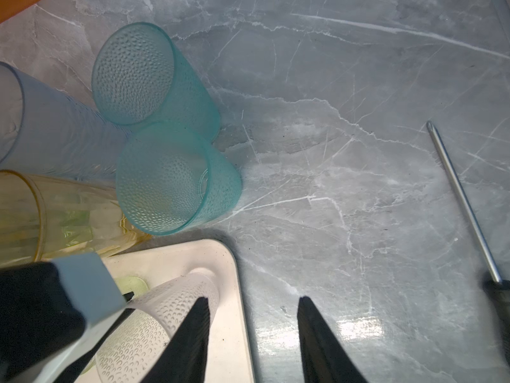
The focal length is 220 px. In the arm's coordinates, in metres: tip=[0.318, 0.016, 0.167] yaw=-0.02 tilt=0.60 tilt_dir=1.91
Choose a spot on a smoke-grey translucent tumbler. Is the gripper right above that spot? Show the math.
Smoke-grey translucent tumbler: at (27, 129)
Where the gripper would land: (287, 244)
Error right in the image ≈ -0.179 m
Error up in the image ≈ 0.096 m
Image right, in the arm's axes = (cos(yaw), sin(yaw)) = (cos(-0.02), sin(-0.02)) = (1.000, -0.020)
Image up, in the arm's axes = (-sin(yaw), cos(yaw)) = (0.020, 1.000)
Move = error right × image right + error up × image up = -0.179 × (1.000, -0.020) + 0.096 × (0.020, 1.000) = (-0.177, 0.100) m
Target = tip + move = (0.318, 0.016) + (-0.177, 0.100) = (0.141, 0.116) m
Distance to move = √((-0.177)² + 0.100²) = 0.203 m
Lined up (within 0.02 m)? 0.203 ≥ 0.02, so no
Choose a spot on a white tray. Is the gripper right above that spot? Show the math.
White tray: at (163, 264)
Where the gripper would land: (287, 244)
Error right in the image ≈ -0.158 m
Error up in the image ≈ -0.027 m
Image right, in the arm's axes = (cos(yaw), sin(yaw)) = (cos(-0.02), sin(-0.02)) = (1.000, -0.020)
Image up, in the arm's axes = (-sin(yaw), cos(yaw)) = (0.020, 1.000)
Move = error right × image right + error up × image up = -0.158 × (1.000, -0.020) + (-0.027) × (0.020, 1.000) = (-0.159, -0.024) m
Target = tip + move = (0.318, 0.016) + (-0.159, -0.024) = (0.159, -0.008) m
Distance to move = √((-0.159)² + (-0.024)²) = 0.161 m
Lined up (within 0.02 m)? 0.161 ≥ 0.02, so no
